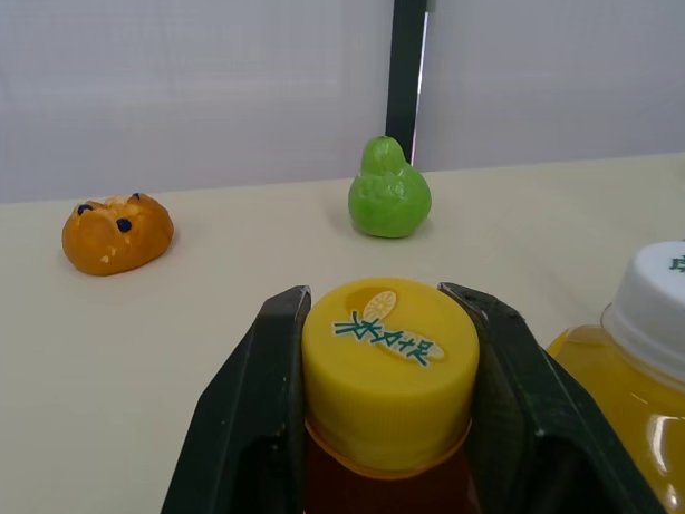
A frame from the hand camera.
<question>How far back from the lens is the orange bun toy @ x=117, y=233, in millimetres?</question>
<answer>339 millimetres</answer>
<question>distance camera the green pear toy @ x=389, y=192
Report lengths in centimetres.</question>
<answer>37.2 centimetres</answer>
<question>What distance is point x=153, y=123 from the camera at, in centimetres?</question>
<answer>55.5 centimetres</answer>
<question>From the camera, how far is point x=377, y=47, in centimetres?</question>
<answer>57.4 centimetres</answer>
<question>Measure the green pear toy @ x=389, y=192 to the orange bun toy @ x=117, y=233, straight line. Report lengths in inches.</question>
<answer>8.7 inches</answer>
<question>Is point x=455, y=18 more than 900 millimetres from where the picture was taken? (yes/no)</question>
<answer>no</answer>
